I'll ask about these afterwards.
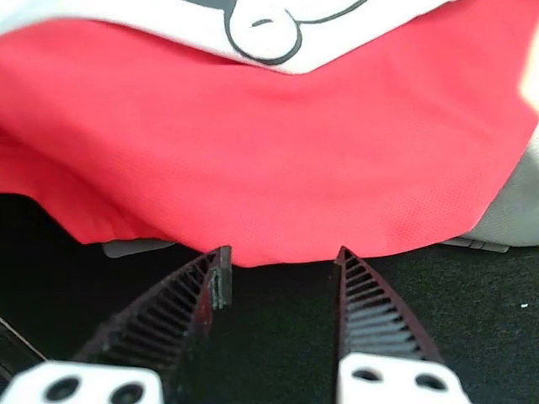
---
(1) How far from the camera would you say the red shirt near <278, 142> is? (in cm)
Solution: 17.6 cm.
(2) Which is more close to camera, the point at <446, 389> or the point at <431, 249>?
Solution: The point at <446, 389>.
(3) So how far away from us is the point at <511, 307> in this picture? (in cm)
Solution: 19.9 cm.
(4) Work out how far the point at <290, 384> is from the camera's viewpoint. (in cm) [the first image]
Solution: 21.6 cm.
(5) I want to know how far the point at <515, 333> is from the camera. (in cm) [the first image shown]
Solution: 20.3 cm.
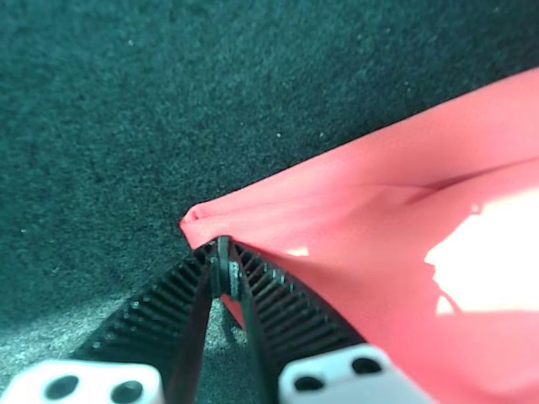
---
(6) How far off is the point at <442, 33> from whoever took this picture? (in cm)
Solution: 9.8 cm.
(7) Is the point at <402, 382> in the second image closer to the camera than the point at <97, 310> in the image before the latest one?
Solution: Yes.
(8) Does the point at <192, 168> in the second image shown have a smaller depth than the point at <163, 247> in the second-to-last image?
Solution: Yes.
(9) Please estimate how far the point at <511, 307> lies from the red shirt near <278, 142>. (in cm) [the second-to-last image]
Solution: 14.9 cm.
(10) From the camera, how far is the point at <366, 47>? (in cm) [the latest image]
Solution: 9.9 cm.
